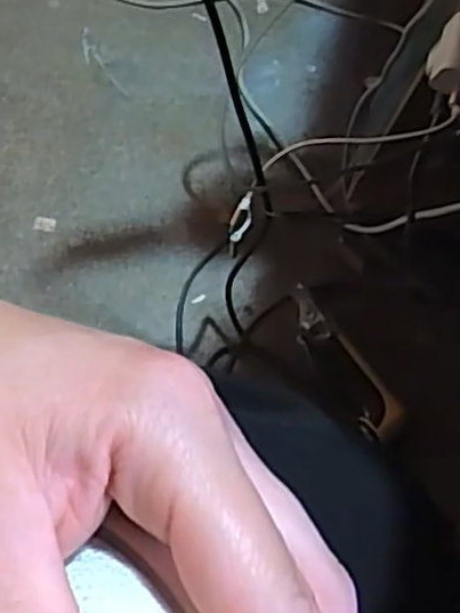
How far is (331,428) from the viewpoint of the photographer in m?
0.987

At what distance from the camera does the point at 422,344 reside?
0.992 meters

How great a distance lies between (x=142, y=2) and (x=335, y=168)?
15.23 inches

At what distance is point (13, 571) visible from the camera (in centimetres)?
15.1

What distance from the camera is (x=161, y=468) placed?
0.533ft

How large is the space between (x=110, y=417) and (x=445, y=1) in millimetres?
536

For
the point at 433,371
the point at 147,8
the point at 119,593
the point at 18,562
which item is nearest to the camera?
the point at 18,562

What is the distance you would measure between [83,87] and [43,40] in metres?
0.105

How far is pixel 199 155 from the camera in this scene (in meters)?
1.025

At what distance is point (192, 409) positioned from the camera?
0.556 feet

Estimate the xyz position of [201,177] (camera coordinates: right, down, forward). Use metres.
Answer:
(-0.037, -0.170, 1.022)

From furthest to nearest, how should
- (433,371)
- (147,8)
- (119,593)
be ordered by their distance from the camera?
(147,8) → (433,371) → (119,593)

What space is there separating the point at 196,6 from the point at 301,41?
0.164 metres

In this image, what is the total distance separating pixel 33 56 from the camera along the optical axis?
1.055m

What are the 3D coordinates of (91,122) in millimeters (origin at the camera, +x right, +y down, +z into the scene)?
(-186, -248, 1022)

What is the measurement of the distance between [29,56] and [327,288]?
0.525 meters

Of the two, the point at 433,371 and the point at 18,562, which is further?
the point at 433,371

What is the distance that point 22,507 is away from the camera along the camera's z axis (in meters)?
0.158

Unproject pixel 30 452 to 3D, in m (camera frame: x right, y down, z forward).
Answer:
(-0.041, 0.029, 0.162)

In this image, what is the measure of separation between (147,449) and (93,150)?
2.961 feet

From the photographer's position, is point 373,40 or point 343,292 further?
point 373,40

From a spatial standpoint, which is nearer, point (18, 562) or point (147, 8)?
point (18, 562)

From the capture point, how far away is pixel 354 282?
1004 mm
